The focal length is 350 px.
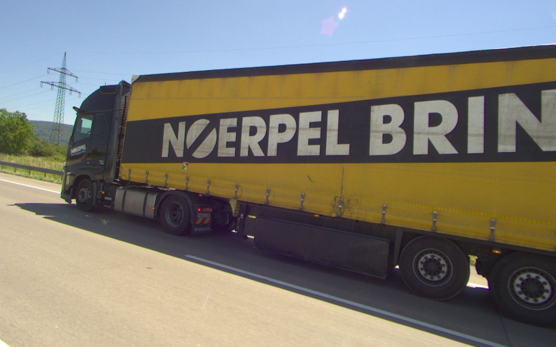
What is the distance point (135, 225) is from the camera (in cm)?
911

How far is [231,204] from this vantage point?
27.6ft

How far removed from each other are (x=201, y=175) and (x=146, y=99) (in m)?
3.40

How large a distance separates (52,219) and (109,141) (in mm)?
2639

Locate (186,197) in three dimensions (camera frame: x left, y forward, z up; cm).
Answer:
(245, 914, -62)

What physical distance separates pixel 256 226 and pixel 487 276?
547cm

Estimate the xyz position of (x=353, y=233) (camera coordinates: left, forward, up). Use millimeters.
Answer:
(-1480, 6985, -1144)

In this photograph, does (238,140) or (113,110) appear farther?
(113,110)

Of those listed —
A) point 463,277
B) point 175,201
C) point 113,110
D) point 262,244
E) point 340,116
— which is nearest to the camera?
point 463,277

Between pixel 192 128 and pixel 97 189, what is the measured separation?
3889 millimetres

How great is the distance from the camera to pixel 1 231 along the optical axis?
250 inches

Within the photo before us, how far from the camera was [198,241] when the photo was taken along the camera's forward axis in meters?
8.04

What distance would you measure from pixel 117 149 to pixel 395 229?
7.61 meters

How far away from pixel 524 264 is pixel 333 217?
3101mm

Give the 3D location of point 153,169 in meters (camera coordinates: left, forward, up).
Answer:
(3.25, 8.90, 0.09)

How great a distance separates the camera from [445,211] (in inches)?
228

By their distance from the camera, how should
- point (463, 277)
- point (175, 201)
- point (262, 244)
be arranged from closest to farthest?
point (463, 277), point (262, 244), point (175, 201)

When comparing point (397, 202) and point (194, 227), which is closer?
point (397, 202)

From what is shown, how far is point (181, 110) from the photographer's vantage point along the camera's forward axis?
866 cm

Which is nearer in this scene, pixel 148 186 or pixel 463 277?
pixel 463 277

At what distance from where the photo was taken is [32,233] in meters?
6.60

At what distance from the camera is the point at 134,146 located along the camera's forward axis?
943 cm

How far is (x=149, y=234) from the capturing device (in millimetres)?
8111
